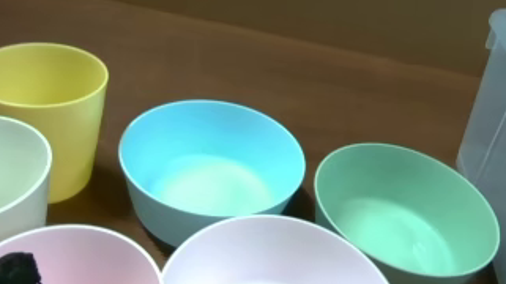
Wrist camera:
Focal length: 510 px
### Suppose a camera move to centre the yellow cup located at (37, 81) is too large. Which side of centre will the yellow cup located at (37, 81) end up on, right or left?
right

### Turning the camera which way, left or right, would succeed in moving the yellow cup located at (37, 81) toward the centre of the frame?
left

